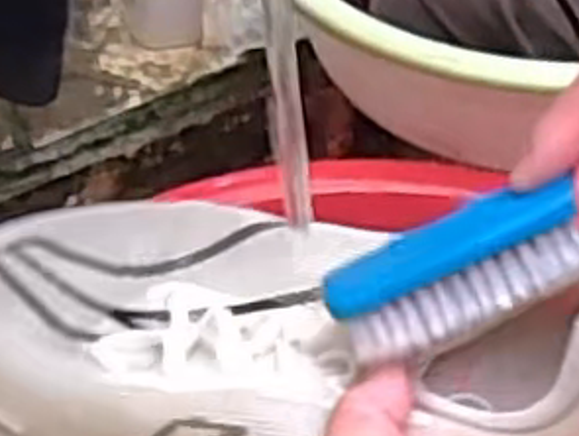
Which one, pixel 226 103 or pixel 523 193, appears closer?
pixel 523 193

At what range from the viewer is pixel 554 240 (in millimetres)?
352

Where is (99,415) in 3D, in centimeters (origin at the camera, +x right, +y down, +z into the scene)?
(-5.9, 6.1, 39.3)

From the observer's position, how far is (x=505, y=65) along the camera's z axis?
64.7 centimetres

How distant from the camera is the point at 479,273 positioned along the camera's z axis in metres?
0.35

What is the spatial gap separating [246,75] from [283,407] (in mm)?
487

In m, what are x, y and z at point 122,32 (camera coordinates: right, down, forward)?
(-0.112, -0.125, 0.849)

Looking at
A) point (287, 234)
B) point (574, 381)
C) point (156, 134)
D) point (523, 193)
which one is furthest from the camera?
point (156, 134)

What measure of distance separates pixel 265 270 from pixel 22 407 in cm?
9.0

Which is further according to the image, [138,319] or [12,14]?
[138,319]

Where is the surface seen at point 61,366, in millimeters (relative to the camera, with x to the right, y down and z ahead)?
(-73, 47, 404)

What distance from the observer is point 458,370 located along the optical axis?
0.39 m

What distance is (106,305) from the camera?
42.5 cm

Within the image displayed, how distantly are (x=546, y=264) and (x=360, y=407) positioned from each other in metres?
0.07

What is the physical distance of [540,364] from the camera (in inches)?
15.33

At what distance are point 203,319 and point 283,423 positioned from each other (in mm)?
58

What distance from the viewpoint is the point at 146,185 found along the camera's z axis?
31.86 inches

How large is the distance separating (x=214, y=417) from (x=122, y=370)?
42mm

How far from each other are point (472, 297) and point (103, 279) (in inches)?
5.32

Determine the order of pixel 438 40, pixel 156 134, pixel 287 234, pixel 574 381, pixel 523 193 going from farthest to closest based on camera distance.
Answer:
pixel 156 134
pixel 438 40
pixel 287 234
pixel 523 193
pixel 574 381

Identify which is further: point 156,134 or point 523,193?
point 156,134

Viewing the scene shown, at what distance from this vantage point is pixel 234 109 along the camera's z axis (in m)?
0.82

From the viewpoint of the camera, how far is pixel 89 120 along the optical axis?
785mm
